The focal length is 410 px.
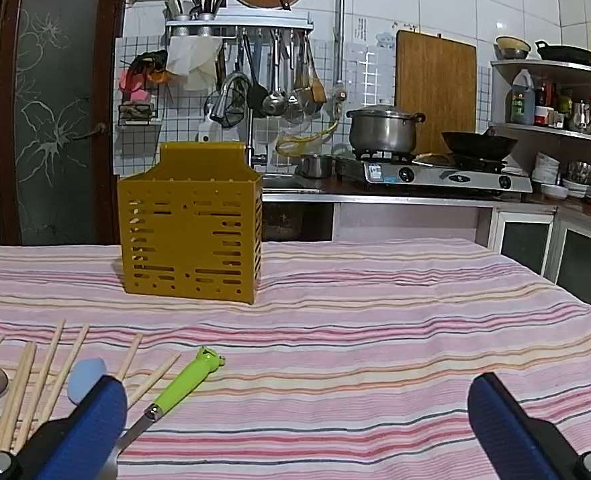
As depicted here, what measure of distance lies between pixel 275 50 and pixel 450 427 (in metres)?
1.61

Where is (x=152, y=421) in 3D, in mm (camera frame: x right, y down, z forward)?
(-93, 116, 237)

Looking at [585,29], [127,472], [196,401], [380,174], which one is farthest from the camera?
[585,29]

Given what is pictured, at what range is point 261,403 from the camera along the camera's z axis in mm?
266

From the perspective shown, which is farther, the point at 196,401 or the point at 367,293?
the point at 367,293

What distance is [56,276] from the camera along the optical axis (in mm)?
470

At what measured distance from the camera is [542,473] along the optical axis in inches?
2.42

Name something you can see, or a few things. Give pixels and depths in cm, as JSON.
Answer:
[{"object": "striped cloth", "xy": [395, 351], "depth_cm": 33.4}, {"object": "green-handled knife", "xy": [185, 389], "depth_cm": 27.0}]

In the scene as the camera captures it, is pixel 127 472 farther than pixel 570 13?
No

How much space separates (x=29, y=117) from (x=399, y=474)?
194.9 cm

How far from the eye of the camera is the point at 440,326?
37.0cm

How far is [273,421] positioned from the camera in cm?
24.7

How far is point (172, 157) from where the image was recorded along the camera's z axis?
484 millimetres

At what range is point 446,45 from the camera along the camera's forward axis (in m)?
1.73

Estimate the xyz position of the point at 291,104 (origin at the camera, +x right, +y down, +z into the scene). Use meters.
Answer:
(-0.017, -0.545, 1.602)

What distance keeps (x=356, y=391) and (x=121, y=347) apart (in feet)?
0.65

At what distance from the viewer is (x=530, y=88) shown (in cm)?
166.6

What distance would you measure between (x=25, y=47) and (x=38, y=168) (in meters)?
0.58
